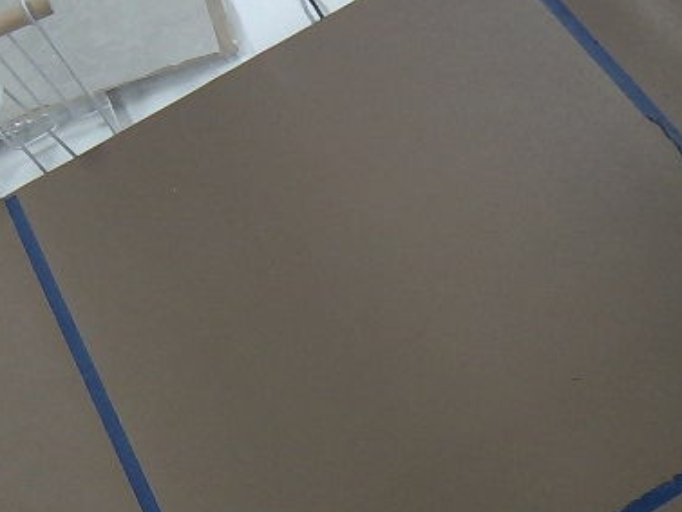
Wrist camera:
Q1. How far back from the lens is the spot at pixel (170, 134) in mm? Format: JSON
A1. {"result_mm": 609}

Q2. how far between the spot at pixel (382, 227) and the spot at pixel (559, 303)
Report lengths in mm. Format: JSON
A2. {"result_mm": 123}

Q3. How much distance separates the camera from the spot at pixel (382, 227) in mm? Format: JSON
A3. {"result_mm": 554}

